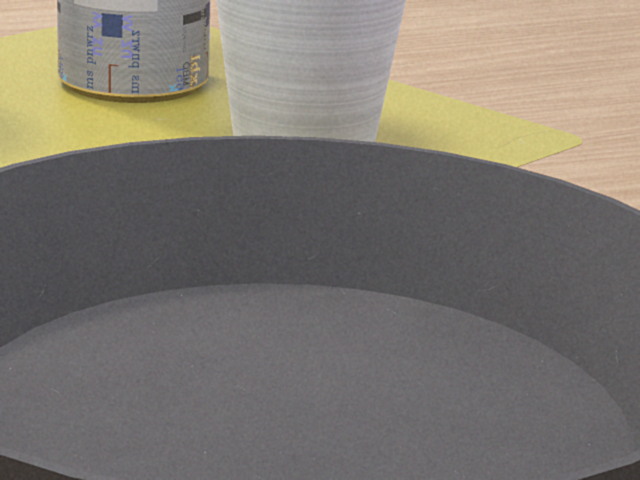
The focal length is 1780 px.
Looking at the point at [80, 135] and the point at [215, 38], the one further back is the point at [215, 38].
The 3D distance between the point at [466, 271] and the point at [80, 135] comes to 216 millimetres.
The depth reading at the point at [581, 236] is 542 millimetres.
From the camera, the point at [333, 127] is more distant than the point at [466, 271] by 105 millimetres.
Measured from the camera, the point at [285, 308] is 555 millimetres away.
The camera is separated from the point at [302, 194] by 578 millimetres.
